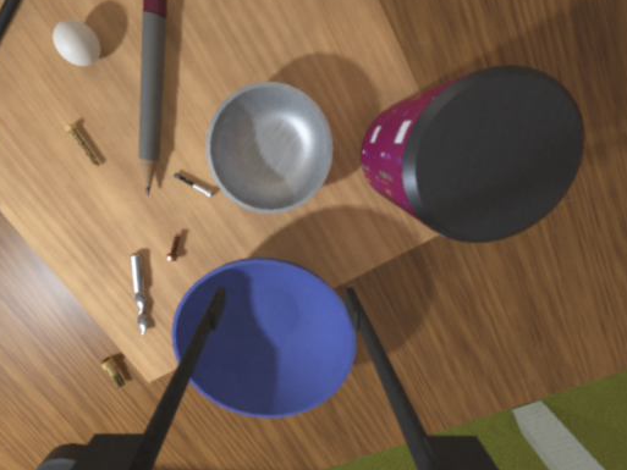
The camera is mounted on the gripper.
So which is further, the bowl at (268, 338) or pixel (450, 70)? bowl at (268, 338)
How far does the bolt at (194, 184) lie from the point of view of this shot, in cm? Number only. 23.7
Give me the direct distance from the marker at (152, 81) to the can at (478, 153). Use cm. Number only. 20.7
From the camera, how far is pixel (127, 275), in cm? Number only. 26.2
What is the true 3D distance from pixel (523, 432) to the bolt at (194, 184), in cm? Number only. 149.7
